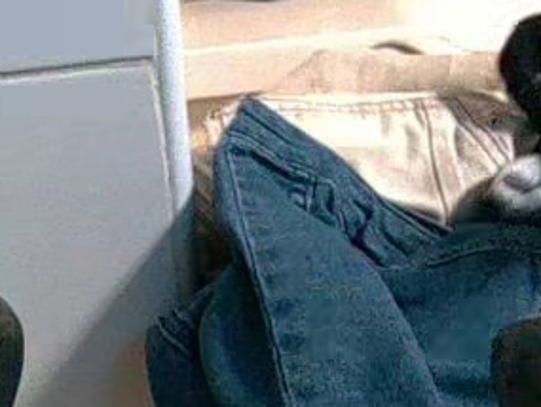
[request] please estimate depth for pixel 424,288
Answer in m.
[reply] 0.326m
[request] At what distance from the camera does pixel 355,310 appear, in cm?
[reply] 26.2cm
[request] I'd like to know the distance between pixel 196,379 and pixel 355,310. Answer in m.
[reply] 0.062m
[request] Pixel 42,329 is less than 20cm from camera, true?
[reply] no
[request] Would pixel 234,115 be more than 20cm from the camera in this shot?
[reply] yes
